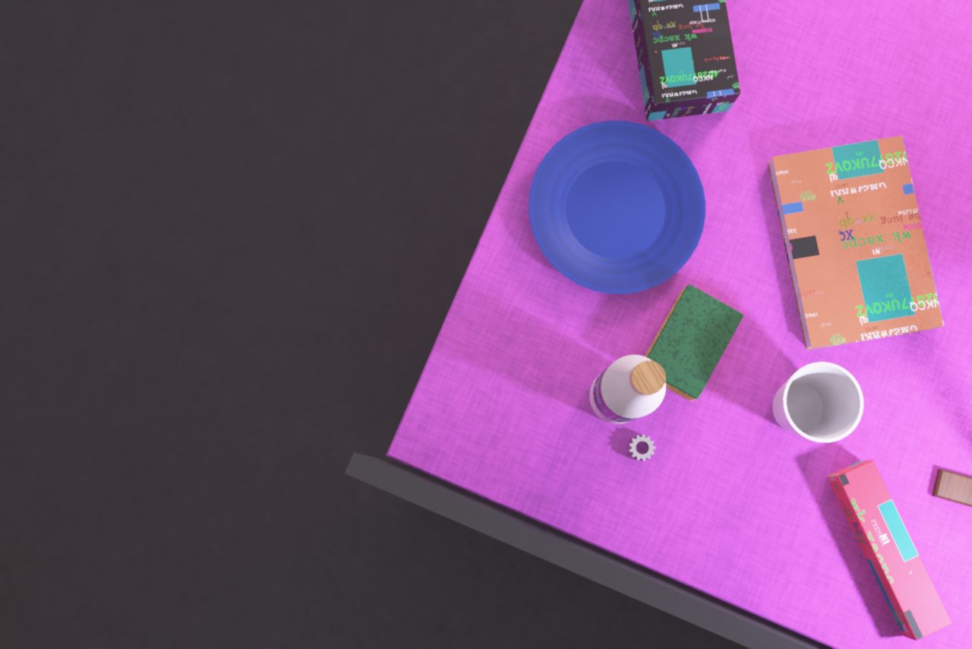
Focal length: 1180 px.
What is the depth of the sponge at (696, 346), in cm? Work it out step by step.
Physical span ≈ 6.9 cm
Opposite edges: (662, 327), (719, 359)
Apparent span = √((719 − 662)² + (359 − 327)²) = 65 px
Distance = focal length × physical span / apparent span = 1180 × 6.9 / 65 = 125.3 cm
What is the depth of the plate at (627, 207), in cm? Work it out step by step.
Physical span ≈ 19.1 cm
Opposite edges: (528, 207), (705, 207)
Apparent span = 705 − 528 = 177 px
Distance = focal length × physical span / apparent span = 1180 × 19.1 / 177 = 127.3 cm
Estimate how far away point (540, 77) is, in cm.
227.9
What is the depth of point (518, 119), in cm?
226.8
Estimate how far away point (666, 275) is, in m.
1.273
